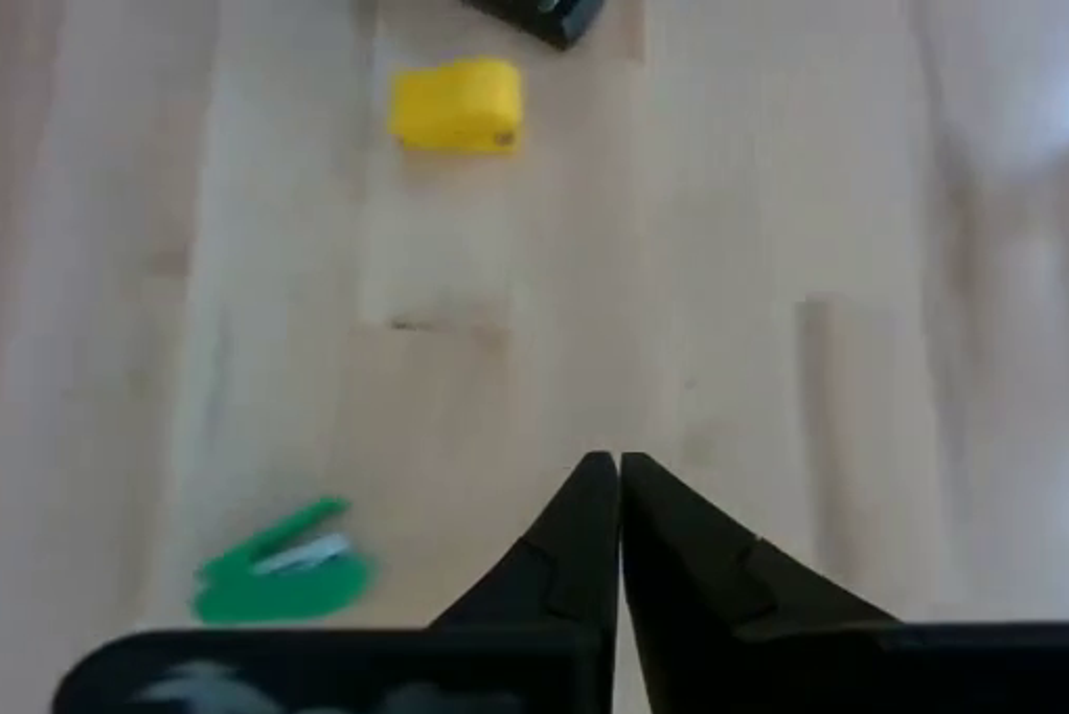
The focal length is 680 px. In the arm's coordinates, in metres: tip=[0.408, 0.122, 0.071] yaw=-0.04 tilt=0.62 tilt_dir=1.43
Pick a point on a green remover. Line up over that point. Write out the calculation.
Green remover: at (283, 566)
Spot straight below the gripper: (583, 521)
Error right in the image ≈ -0.074 m
Error up in the image ≈ -0.012 m
Image right, in the arm's axes = (cos(yaw), sin(yaw)) = (cos(-0.04), sin(-0.04)) = (0.999, -0.040)
Image up, in the arm's axes = (-sin(yaw), cos(yaw)) = (0.040, 0.999)
Move = error right × image right + error up × image up = -0.074 × (0.999, -0.040) + (-0.012) × (0.040, 0.999) = (-0.074, -0.009) m
Target = tip + move = (0.408, 0.122) + (-0.074, -0.009) = (0.334, 0.113) m
Distance to move = √((-0.074)² + (-0.009)²) = 0.075 m
Lined up already (within 0.02 m)? 0.075 ≥ 0.02, so no
